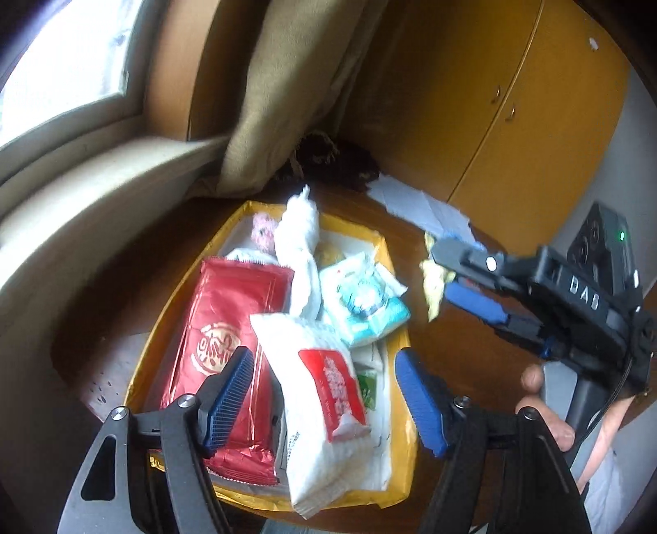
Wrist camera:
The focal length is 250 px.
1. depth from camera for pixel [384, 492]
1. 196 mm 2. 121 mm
2. 121 mm
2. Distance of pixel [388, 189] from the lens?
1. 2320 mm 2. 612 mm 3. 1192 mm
2. 612 mm
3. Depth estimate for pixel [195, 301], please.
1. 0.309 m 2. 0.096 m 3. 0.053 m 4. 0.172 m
4. 0.172 m
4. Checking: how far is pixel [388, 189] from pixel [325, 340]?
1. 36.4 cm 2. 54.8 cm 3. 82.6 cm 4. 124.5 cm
2. 54.8 cm
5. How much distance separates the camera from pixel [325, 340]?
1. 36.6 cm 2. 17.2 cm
2. 17.2 cm
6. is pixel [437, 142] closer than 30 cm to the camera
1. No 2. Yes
1. No
